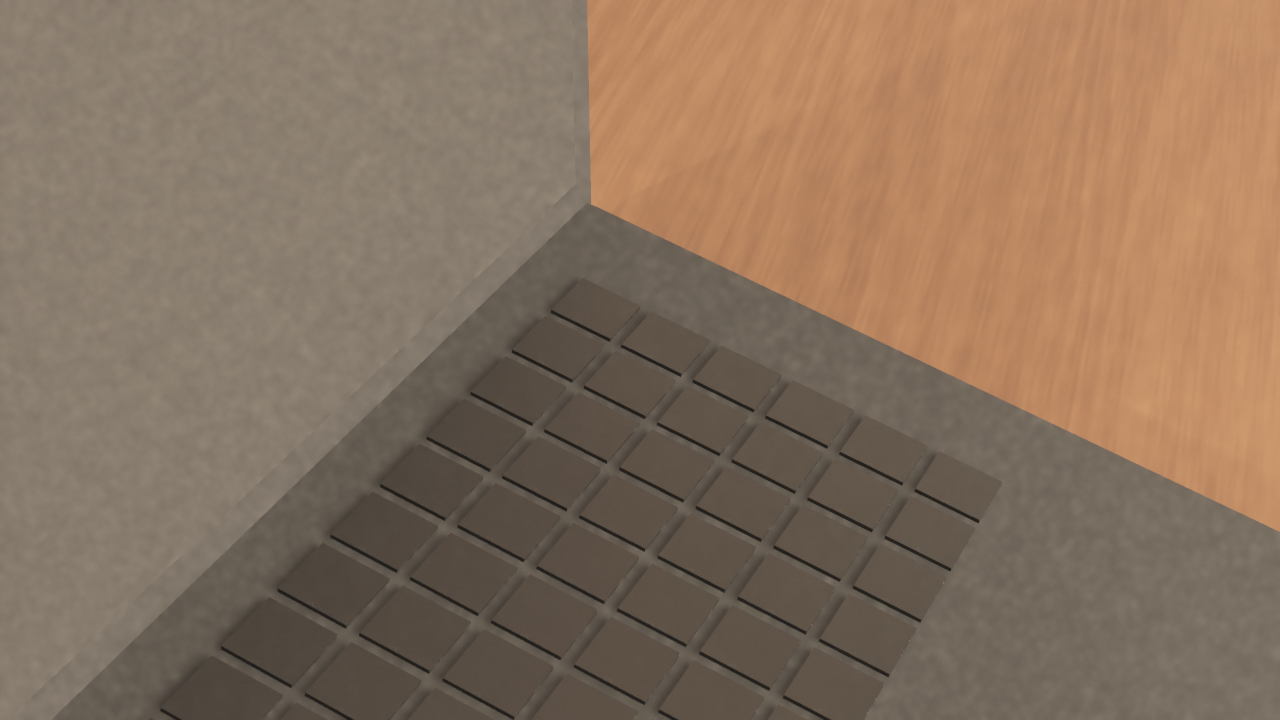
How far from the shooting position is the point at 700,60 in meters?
0.637

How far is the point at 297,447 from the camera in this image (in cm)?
44.7

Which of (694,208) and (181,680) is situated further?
(694,208)

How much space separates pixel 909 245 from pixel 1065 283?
0.044 metres

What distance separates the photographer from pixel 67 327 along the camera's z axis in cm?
36.7

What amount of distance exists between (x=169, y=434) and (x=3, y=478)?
0.150 ft

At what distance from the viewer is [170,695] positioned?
1.316 ft

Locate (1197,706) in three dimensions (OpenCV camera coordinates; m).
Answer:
(0.117, 0.073, 0.456)

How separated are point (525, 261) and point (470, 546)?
101mm

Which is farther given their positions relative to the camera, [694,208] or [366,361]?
[694,208]

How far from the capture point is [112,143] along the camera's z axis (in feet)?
1.201

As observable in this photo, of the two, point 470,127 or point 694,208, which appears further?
point 694,208

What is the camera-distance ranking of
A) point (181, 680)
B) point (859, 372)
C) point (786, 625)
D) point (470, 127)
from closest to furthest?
point (181, 680), point (786, 625), point (470, 127), point (859, 372)

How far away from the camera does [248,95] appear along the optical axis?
39.9 centimetres

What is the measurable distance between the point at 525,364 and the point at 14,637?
15.3 centimetres

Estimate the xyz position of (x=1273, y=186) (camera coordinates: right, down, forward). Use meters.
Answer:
(0.190, -0.052, 0.651)

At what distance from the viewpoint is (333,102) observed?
427mm

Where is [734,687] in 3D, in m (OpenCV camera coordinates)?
(0.019, 0.065, 0.431)

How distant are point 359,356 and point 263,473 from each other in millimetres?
37

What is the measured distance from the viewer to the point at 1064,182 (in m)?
0.628

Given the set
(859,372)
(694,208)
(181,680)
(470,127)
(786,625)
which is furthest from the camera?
(694,208)

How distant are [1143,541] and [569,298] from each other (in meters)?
0.144

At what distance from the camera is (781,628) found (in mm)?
448
